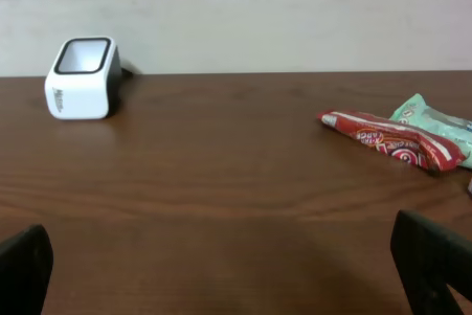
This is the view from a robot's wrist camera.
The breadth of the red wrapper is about 0.037 m.
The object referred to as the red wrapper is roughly 0.153 m long.
